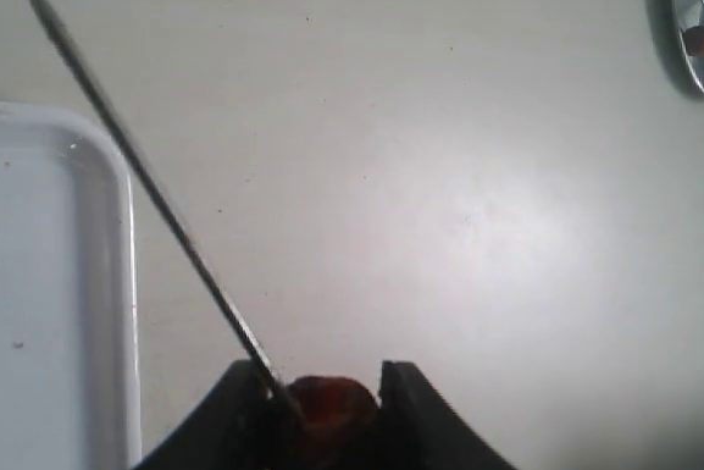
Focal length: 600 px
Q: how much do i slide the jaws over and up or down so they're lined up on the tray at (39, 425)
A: 4 inches left / 3 inches down.
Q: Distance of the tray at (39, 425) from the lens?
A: About 9 inches.
